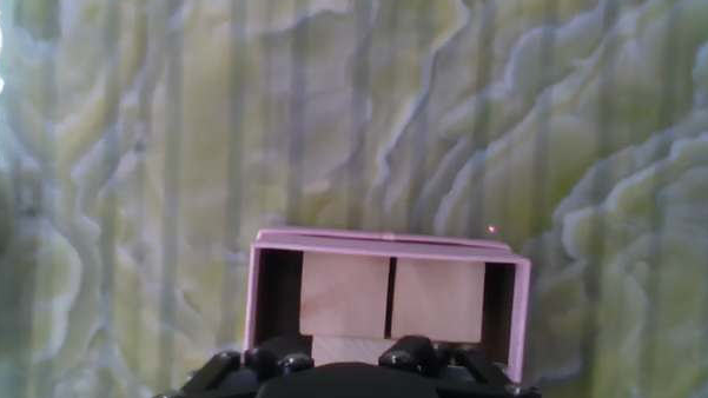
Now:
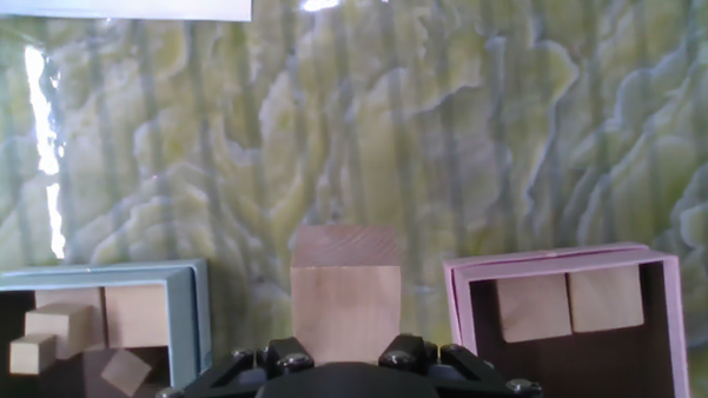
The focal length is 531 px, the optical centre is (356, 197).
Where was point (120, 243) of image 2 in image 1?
out of view
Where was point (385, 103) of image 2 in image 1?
[225, 11]
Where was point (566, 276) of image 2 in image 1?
[391, 261]
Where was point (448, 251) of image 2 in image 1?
[277, 214]
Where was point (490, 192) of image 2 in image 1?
[339, 149]
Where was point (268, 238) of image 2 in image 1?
[48, 160]
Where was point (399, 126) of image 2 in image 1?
[238, 46]
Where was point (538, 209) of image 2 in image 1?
[394, 180]
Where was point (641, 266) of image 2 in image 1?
[488, 266]
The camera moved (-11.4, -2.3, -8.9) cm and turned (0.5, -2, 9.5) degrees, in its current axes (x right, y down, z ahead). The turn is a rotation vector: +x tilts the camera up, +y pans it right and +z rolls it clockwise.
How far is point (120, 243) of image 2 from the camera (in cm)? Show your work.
In image 1: out of view, so can't triangulate
Depth ≈ 44.3 cm
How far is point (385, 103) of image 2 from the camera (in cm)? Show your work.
In image 1: (225, 11)
Lens distortion: small
Without the rotation = (225, 11) rotated by (-0.5, 2, -9.5) degrees = (217, 40)
Disparity in x = 217 - 385 = -168 px
Pixels from centre = 217 - 356 = -139 px
Depth = (focal length · move right - pixels from centre · move ahead) / disparity = (531 · (-11.4) - (-139) · (-8.9)) / (-168) = (-6053.4 - 1237.1) / (-168) = -7290.5 / (-168) = 43.4 cm
